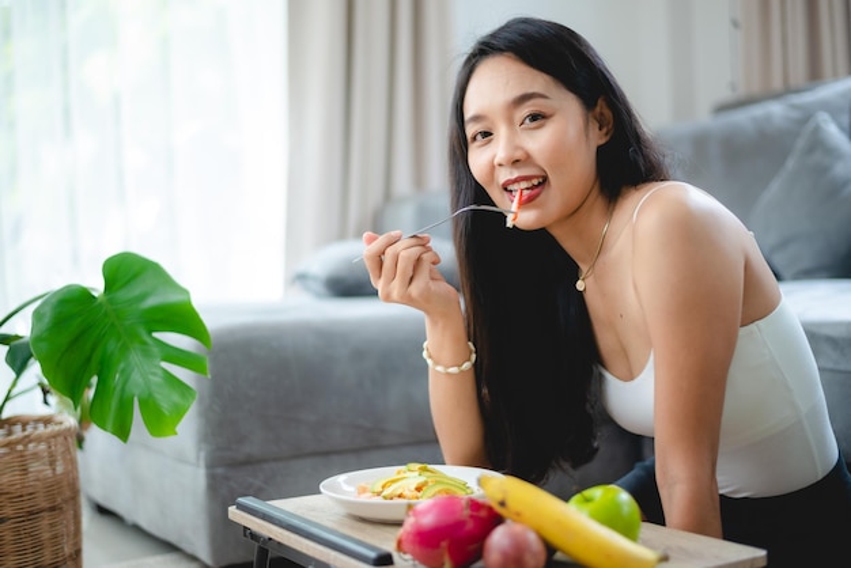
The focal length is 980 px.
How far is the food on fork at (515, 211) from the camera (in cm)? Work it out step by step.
Endpoints: (521, 189), (508, 228)
Real span ≈ 5.4 cm
Span in the image = √((521 − 508)² + (228 − 189)²) = 41 px
Distance = focal length × real span / span in the image = 980 × 5.4 / 41 = 129.1 cm
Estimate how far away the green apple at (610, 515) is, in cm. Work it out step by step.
Endpoints: (569, 500), (639, 538)
Real span ≈ 6.9 cm
Span in the image = √((639 − 569)² + (538 − 500)²) = 80 px
Distance = focal length × real span / span in the image = 980 × 6.9 / 80 = 84.5 cm
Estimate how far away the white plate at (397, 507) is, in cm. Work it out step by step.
Endpoints: (322, 494), (480, 489)
Real span ≈ 16.8 cm
Span in the image = √((480 − 322)² + (494 − 489)²) = 158 px
Distance = focal length × real span / span in the image = 980 × 16.8 / 158 = 104.2 cm
